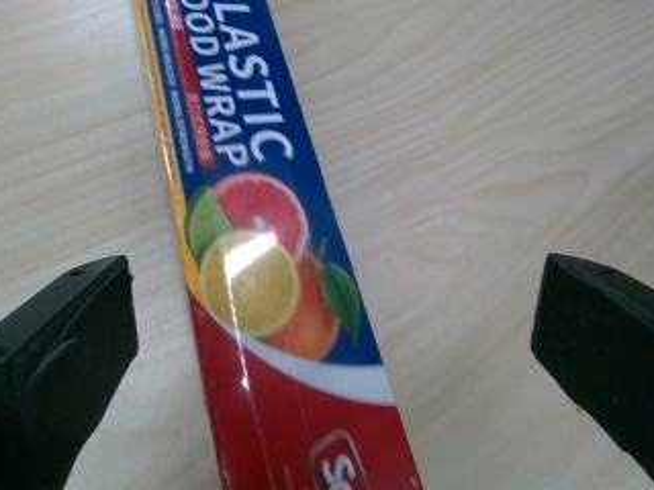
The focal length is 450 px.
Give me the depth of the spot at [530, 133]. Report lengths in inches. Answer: 9.8 inches.
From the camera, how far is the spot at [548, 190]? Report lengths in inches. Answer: 9.4 inches.
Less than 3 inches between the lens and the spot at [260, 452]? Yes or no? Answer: No.
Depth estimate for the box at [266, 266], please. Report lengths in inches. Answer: 5.0 inches.
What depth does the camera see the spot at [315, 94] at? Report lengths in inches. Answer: 8.8 inches.
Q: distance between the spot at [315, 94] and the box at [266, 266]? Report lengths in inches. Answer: 5.1 inches.
